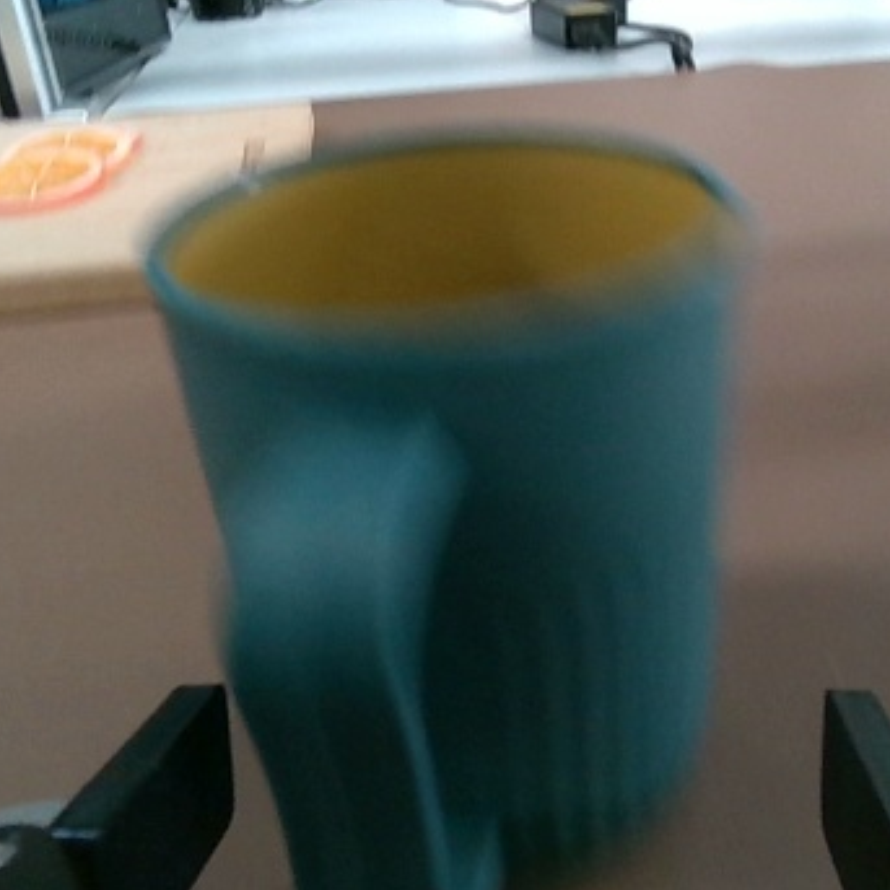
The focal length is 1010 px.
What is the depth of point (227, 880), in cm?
15.4
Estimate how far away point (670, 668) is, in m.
0.146
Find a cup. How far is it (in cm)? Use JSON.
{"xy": [452, 343], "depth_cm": 10.3}
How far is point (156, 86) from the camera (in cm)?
73.1
